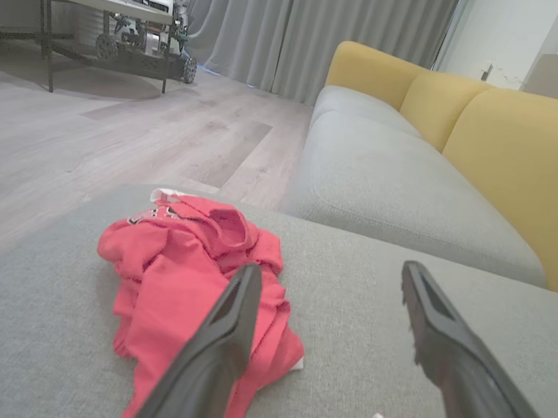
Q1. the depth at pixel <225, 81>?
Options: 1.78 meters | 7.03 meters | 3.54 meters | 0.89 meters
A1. 3.54 meters

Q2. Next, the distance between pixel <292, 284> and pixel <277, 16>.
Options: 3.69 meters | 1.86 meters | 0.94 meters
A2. 3.69 meters

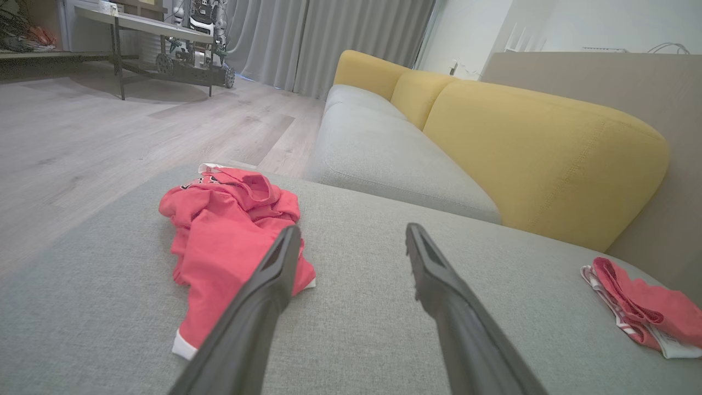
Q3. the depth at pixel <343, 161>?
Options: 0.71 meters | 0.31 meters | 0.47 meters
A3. 0.71 meters

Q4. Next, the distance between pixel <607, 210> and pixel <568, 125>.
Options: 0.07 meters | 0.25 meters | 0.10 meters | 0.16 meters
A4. 0.25 meters

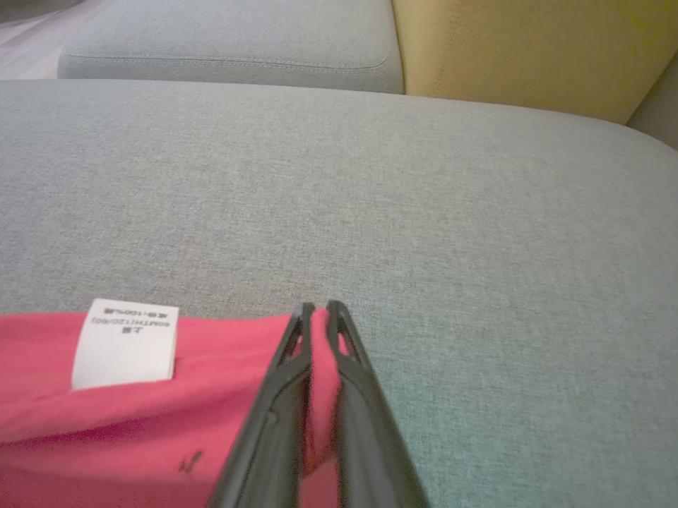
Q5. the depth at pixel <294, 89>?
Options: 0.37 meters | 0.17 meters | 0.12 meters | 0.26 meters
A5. 0.37 meters

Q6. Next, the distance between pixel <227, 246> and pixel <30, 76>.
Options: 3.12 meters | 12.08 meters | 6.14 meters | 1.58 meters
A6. 1.58 meters

